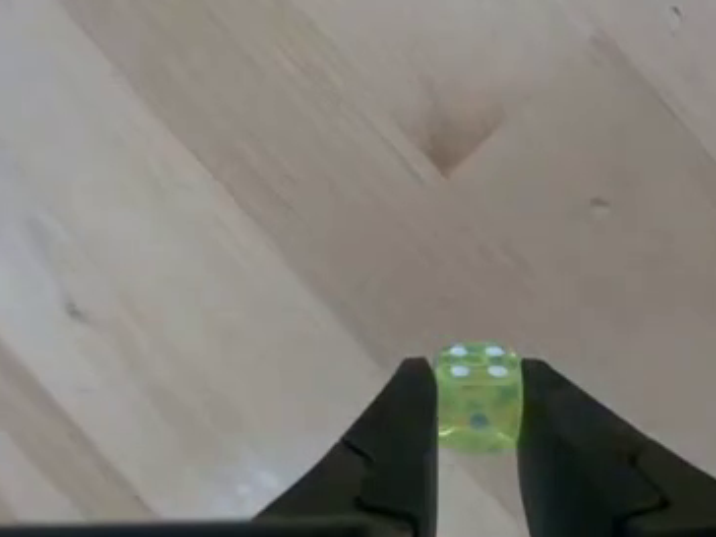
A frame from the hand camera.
As for point 577,144 and point 105,97, the farther away is point 105,97.
The distance from the camera to point 663,162 comes out to 13.4 centimeters.
The small translucent yellow-green die at 478,398 lies at roughly 9.7 centimeters from the camera.
Looking at point 630,516 and point 596,284, what sits nearer the lens is point 630,516.
In camera coordinates, point 687,179 has a depth of 13.3 centimeters.
The range from the camera to point 715,309 is 13.7 centimeters.
